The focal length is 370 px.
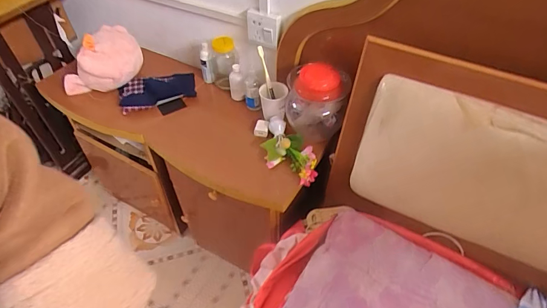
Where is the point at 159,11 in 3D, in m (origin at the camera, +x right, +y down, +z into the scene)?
(-0.277, -0.348, 0.910)

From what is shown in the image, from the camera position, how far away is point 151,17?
941 millimetres

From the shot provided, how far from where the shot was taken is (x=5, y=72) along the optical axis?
1077 mm

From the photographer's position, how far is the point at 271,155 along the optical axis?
0.867 m

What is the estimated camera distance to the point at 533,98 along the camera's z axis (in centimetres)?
60.4

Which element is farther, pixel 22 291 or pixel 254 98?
pixel 254 98

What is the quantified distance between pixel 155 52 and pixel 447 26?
772 millimetres

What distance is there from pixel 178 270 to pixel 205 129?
1.826ft

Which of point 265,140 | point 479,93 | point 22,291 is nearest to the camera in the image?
point 22,291

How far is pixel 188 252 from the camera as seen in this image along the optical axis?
4.199 ft

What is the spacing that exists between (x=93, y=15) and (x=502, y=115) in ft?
3.502

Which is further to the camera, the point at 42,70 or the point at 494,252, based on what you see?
the point at 42,70

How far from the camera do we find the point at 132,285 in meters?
0.376

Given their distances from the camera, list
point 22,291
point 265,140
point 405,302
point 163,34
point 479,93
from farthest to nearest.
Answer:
point 163,34 > point 265,140 > point 405,302 > point 479,93 > point 22,291

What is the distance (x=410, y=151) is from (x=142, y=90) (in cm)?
66.9

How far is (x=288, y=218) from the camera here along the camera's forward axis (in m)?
1.026

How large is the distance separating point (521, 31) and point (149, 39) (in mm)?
894

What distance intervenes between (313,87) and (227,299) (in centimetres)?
75.0

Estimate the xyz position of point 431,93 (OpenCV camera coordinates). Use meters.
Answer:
(0.294, -0.113, 0.679)

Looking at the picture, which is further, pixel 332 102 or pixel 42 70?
pixel 42 70

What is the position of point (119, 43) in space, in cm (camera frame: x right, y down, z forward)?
(-40.0, -28.6, 97.4)

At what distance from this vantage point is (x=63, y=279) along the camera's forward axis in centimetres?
34.4

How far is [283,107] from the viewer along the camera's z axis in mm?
895
